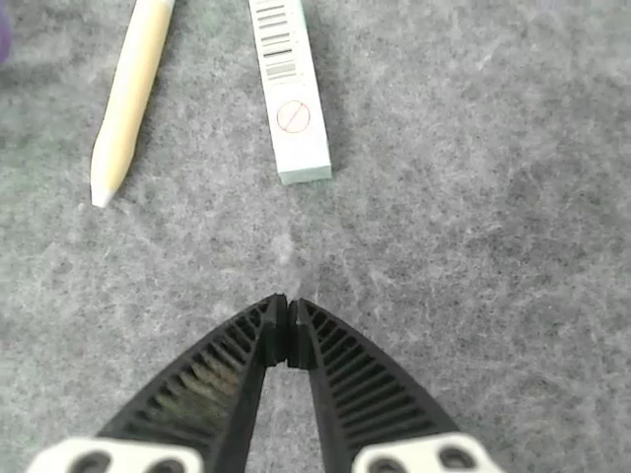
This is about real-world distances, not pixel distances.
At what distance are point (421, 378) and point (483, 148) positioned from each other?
75 millimetres

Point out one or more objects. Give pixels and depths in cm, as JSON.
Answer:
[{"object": "eraser", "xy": [288, 94], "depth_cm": 13.3}]

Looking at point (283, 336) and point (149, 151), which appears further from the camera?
point (149, 151)

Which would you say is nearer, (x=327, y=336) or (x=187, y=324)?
(x=327, y=336)

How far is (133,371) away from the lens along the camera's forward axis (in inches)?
5.33

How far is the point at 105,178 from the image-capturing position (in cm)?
13.8

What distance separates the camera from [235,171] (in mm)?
143

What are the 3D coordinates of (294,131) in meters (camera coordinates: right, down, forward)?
(-0.009, -0.031, 0.132)

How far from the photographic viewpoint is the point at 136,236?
5.56 inches

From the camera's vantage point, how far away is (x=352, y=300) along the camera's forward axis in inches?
5.40

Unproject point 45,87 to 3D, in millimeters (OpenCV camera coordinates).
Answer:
(-94, -50, 150)

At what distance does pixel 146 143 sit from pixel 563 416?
0.504 ft

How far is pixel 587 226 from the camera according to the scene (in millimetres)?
139

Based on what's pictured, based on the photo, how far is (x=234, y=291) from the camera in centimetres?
13.8

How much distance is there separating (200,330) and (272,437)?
0.038 meters

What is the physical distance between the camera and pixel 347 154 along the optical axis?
0.472 ft

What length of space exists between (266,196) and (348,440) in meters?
0.082
